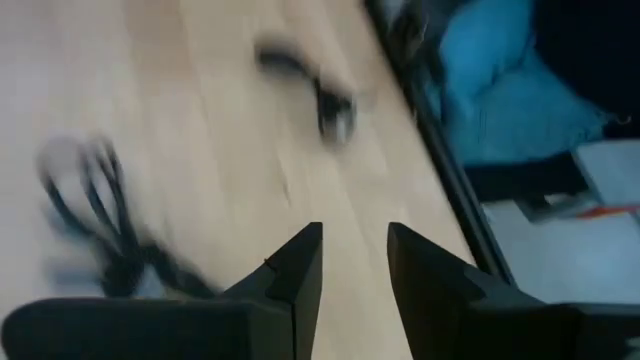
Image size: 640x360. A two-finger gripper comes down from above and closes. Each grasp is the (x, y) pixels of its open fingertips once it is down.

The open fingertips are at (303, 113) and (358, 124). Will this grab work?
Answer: Yes

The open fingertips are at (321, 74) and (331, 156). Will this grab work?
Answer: Yes

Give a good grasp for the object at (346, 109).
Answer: [[302, 107], [358, 115]]

